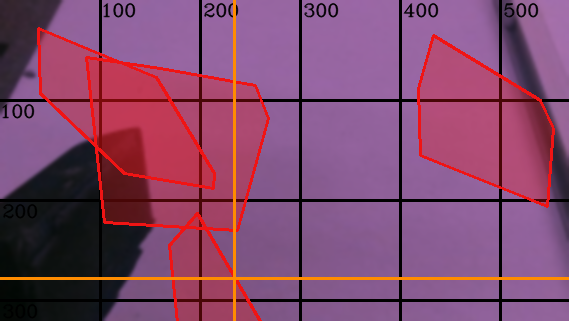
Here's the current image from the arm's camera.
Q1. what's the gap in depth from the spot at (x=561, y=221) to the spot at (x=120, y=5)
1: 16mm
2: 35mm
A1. 2

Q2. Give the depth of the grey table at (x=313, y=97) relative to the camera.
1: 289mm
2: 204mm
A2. 2

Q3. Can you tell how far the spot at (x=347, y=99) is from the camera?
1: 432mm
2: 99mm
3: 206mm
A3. 3

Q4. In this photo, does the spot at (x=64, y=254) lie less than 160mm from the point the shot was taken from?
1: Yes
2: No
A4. 1

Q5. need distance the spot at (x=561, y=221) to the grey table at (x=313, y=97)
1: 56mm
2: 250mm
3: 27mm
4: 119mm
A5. 4

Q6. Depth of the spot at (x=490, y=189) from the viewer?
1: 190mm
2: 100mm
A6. 1

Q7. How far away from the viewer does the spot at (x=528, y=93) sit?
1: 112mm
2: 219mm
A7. 2

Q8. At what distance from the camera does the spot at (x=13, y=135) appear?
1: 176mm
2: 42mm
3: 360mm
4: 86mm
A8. 1

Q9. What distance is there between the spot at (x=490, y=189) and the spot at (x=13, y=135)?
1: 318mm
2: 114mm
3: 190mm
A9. 3

